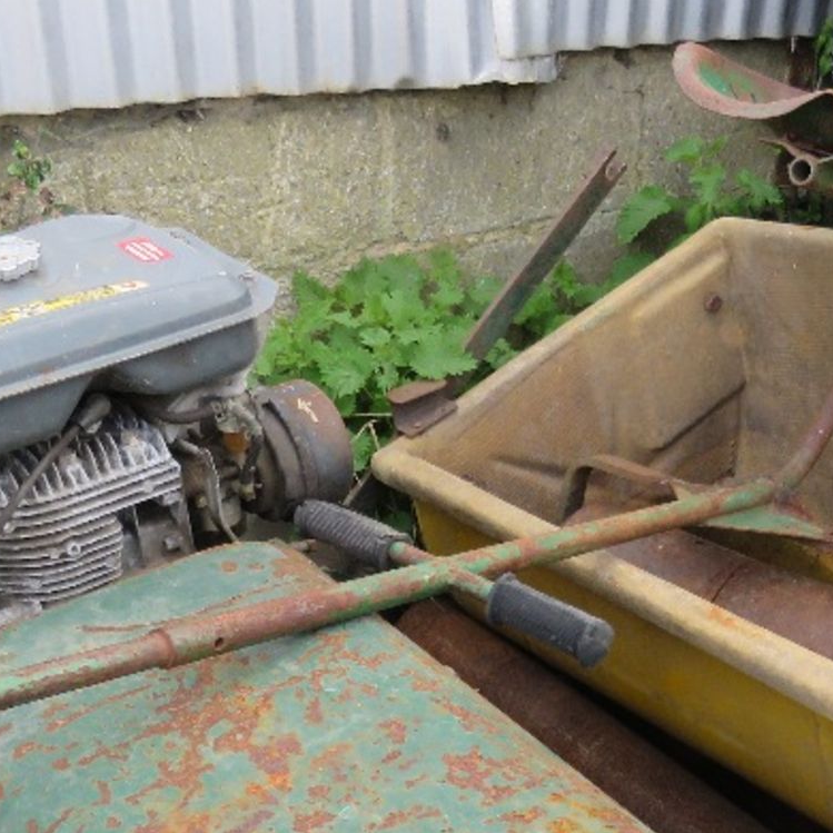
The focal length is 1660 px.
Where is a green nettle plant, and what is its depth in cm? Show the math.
Position in the image: (448, 303)
Edges: (256, 380), (764, 179)
Span in the image = √((764 - 256)² + (380 - 179)²) = 546 px
Physical span ≈ 61.2 cm
Depth = focal length · physical span / span in the image = 1660 · 61.2 / 546 = 186.1 cm
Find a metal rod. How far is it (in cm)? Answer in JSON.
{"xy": [344, 600], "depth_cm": 107.9}
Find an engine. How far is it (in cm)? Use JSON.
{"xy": [23, 427], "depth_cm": 110.4}
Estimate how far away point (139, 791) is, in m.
1.00
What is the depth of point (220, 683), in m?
1.06
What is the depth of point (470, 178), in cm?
197.3
